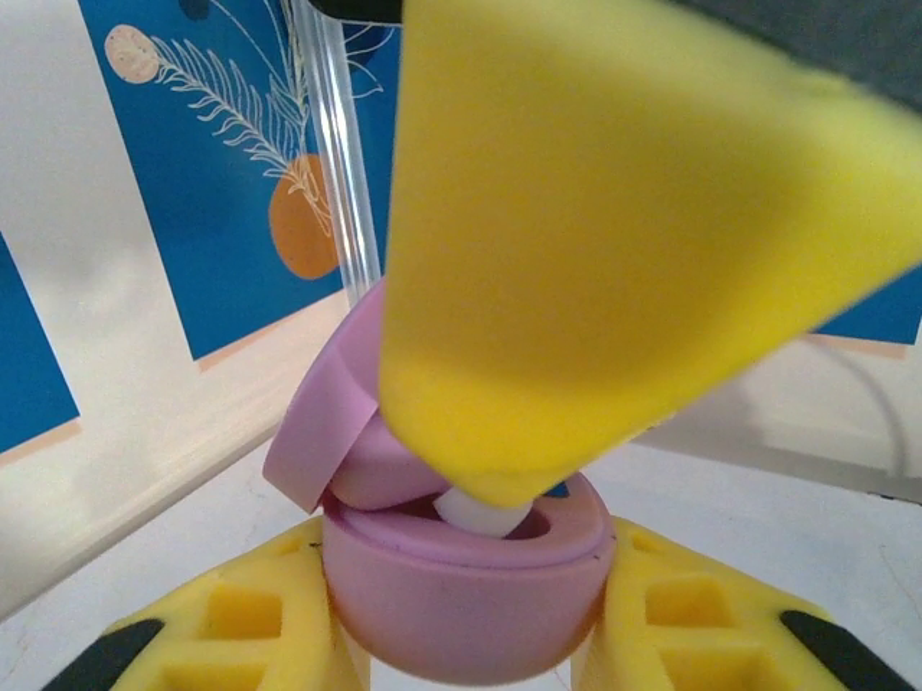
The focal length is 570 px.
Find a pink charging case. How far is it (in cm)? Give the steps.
Pixel: (453, 605)
Edge pixels: (298, 391), (567, 654)
Span in the image = sqrt((567 - 298)**2 + (654 - 391)**2) = 376 px
True span ~ 4.5 cm
Depth = focal length * true span / span in the image = 570 * 4.5 / 376 = 6.8 cm
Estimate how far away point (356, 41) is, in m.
0.694
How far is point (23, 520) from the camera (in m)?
0.508
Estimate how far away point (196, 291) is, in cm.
62.2
